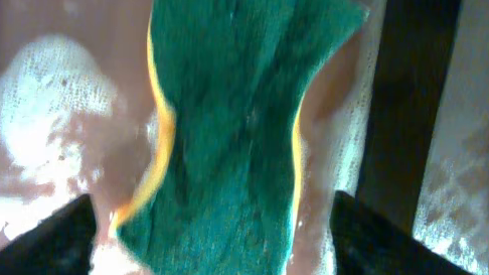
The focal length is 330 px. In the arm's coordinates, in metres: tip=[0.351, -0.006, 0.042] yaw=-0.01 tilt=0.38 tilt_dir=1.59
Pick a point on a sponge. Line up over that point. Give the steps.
Sponge: at (234, 105)
Going straight down, the gripper lands at: (213, 185)
Gap right in the image ≈ 0.007 m
Gap up in the image ≈ 0.028 m
Image right, in the arm's axes = (cos(yaw), sin(yaw)) = (cos(-0.01), sin(-0.01)) = (1.000, -0.010)
Image up, in the arm's axes = (-sin(yaw), cos(yaw)) = (0.010, 1.000)
Move = gap right × image right + gap up × image up = 0.007 × (1.000, -0.010) + 0.028 × (0.010, 1.000) = (0.007, 0.028) m
Target = tip + move = (0.351, -0.006) + (0.007, 0.028) = (0.358, 0.022) m
Length of the move = √(0.007² + 0.028²) = 0.029 m
Lined up before the move (within 0.02 m)? 0.029 ≥ 0.02, so no
